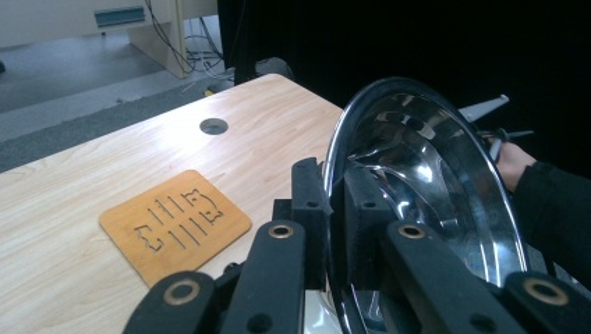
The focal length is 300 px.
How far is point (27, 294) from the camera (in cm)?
30.0
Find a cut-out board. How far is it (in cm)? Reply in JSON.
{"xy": [173, 226], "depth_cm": 37.9}
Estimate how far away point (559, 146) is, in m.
1.018
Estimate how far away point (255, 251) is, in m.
0.066
